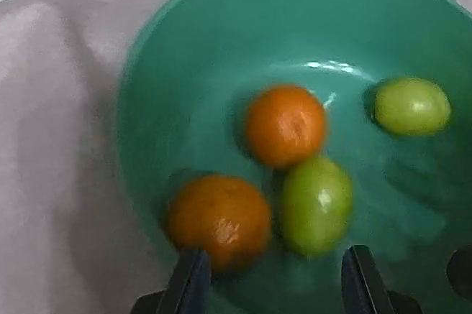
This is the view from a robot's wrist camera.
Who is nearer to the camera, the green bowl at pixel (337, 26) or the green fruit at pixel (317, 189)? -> the green fruit
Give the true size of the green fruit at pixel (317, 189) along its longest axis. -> 4.7 centimetres
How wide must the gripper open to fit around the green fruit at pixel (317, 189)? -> 3.3 centimetres
